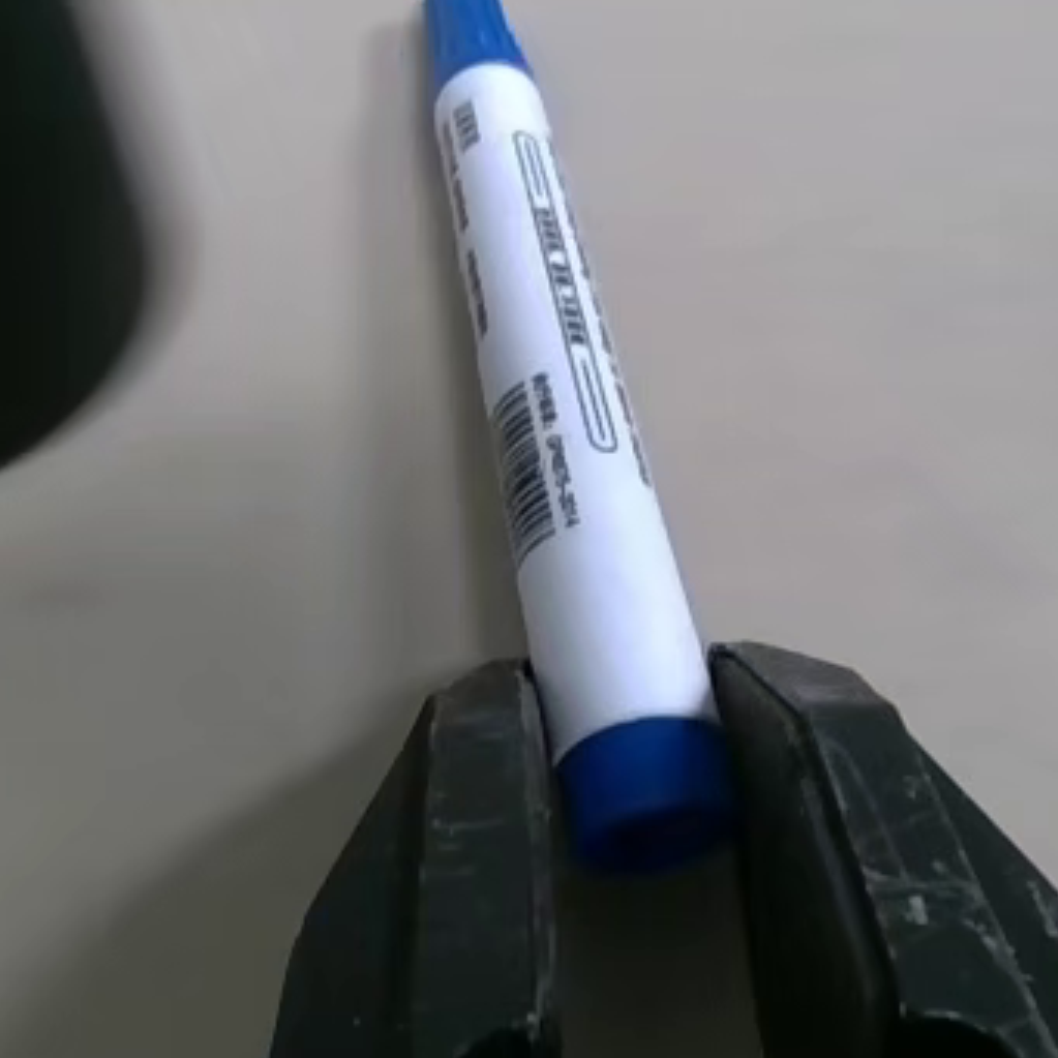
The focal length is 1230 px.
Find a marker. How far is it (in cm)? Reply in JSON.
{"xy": [615, 646], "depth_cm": 9.8}
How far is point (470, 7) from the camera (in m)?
0.150
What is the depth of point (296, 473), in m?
0.125
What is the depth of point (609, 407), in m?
0.110
